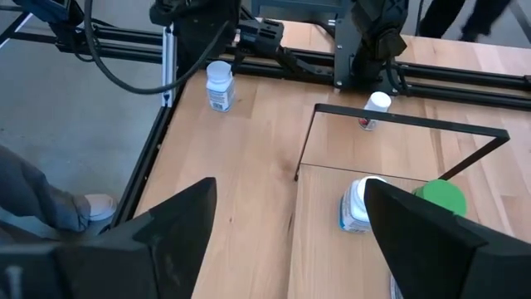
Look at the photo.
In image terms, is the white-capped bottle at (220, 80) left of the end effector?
Yes.

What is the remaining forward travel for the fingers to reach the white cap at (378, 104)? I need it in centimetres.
34.3 centimetres.

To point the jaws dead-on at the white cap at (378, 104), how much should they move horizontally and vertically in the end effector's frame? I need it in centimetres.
17.7 centimetres right / 3.1 centimetres down.

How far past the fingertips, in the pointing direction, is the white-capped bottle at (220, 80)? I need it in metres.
0.365 metres.

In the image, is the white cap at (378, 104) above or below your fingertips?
Above.

